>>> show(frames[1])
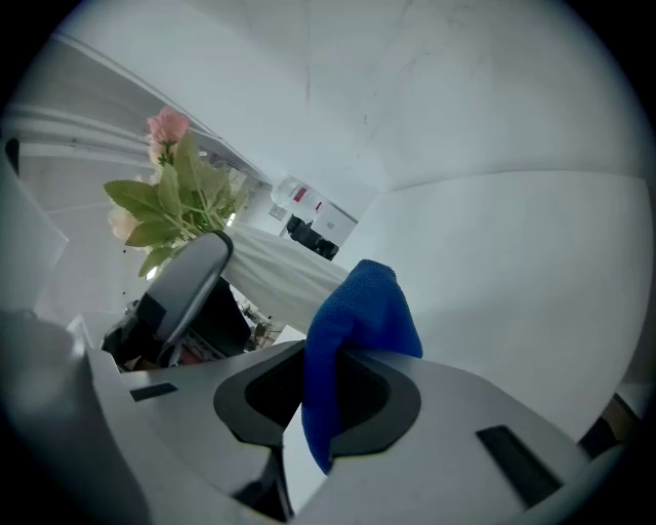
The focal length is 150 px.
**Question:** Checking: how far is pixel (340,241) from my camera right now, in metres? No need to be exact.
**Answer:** 1.4 meters.

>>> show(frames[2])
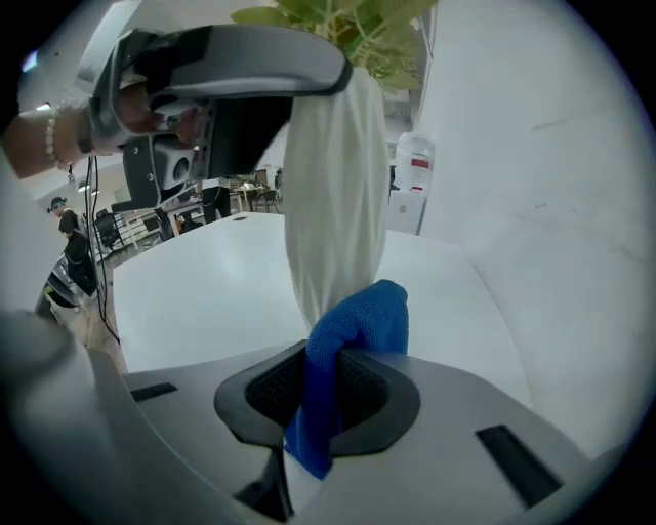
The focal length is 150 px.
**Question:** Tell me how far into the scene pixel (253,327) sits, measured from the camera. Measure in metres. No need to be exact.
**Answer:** 0.2 meters.

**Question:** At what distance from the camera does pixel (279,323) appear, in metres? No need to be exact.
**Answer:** 0.2 meters.

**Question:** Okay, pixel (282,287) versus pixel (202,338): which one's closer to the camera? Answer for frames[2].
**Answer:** Pixel (202,338).

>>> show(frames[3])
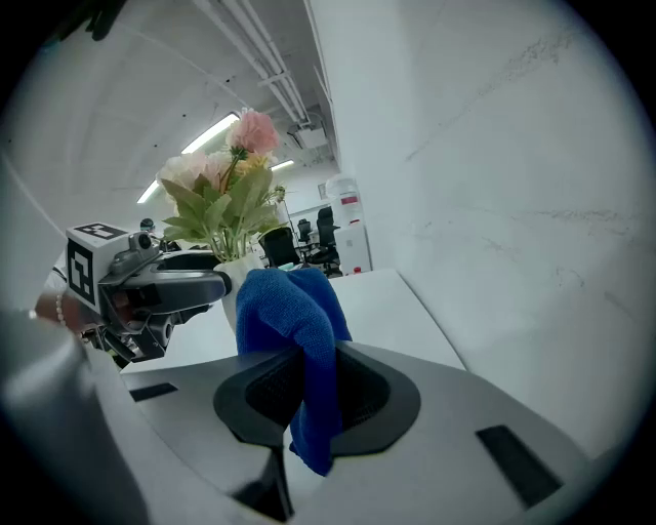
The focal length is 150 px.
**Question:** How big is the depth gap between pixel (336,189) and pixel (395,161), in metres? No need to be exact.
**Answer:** 1.0 meters.

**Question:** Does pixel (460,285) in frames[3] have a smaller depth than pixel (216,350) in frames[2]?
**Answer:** No.

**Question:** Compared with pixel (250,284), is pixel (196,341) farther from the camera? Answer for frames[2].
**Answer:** No.

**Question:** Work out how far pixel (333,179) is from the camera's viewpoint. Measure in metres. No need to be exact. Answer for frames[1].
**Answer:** 0.7 meters.

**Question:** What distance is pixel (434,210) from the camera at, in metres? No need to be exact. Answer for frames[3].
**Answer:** 0.2 meters.

